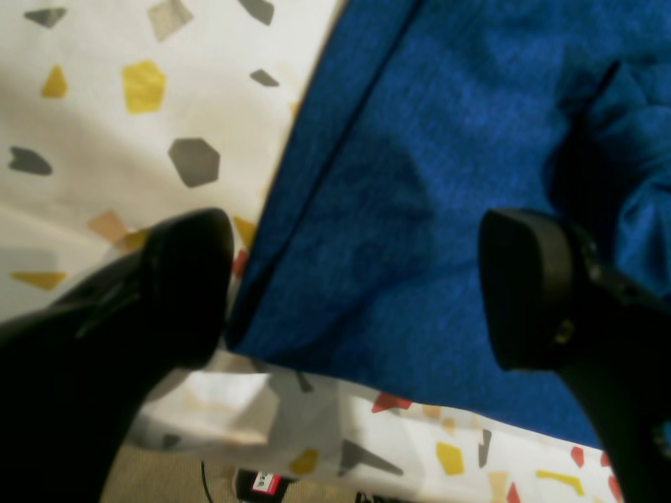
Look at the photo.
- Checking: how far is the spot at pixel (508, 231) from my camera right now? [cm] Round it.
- 8 centimetres.
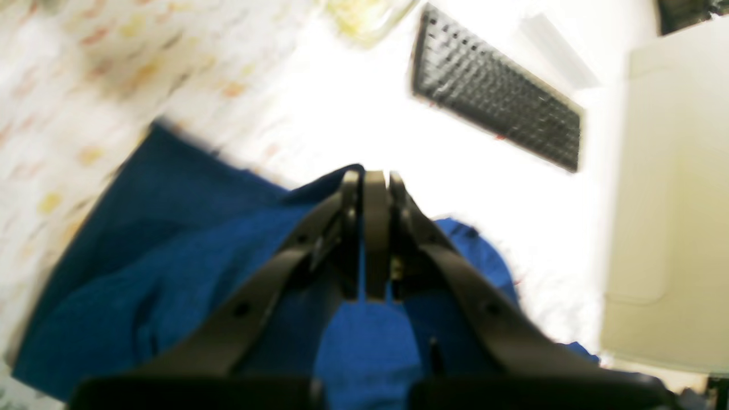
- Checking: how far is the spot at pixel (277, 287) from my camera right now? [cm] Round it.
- 7 centimetres.
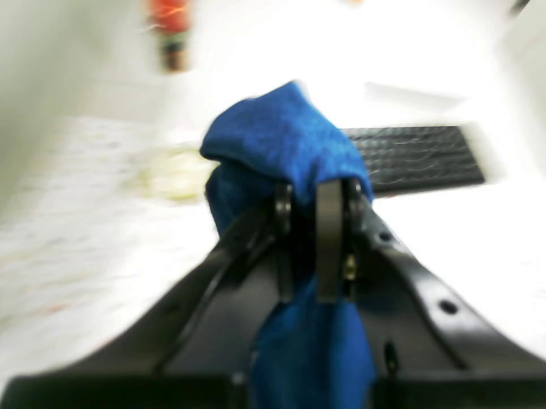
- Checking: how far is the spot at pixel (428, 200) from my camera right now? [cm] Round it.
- 48 centimetres.
